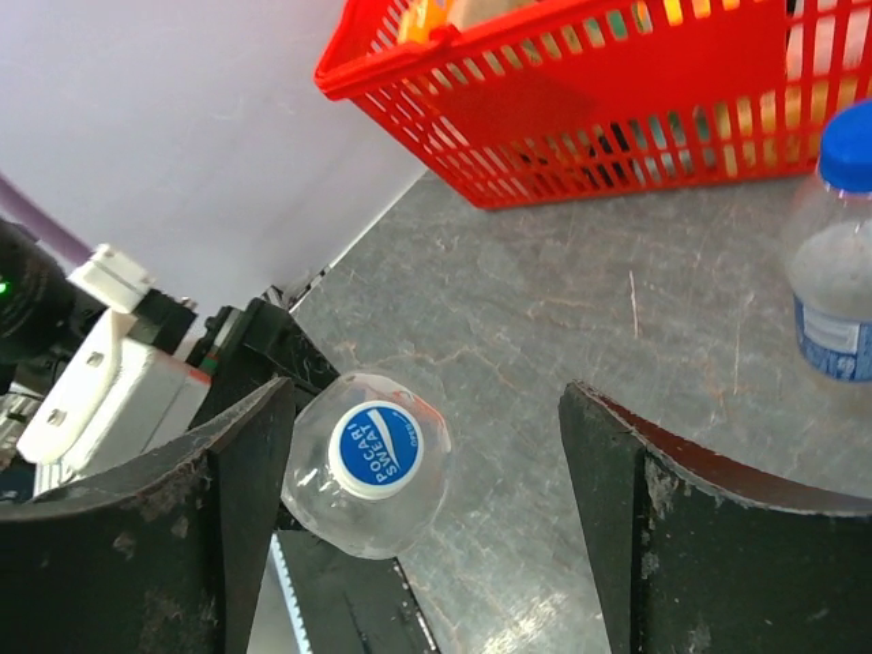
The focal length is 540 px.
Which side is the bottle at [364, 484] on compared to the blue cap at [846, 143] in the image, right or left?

left

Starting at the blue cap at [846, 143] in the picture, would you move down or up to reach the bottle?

down

